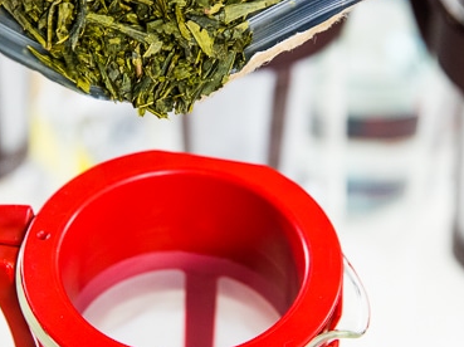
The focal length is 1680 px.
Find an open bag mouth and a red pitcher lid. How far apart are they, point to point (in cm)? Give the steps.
Open bag mouth: at (263, 23), depth ≈ 44.7 cm
Red pitcher lid: at (185, 228), depth ≈ 48.2 cm
Difference in the image plane ≈ 6.0 cm
Depth difference = 48.2 − 44.7 = 3.5 cm
Total distance = √(difference in the image plane² + depth difference²) = √(6.0² + 3.5²) = 6.9 cm
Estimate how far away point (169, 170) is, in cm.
46.7
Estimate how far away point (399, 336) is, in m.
0.61
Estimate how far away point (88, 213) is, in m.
0.46
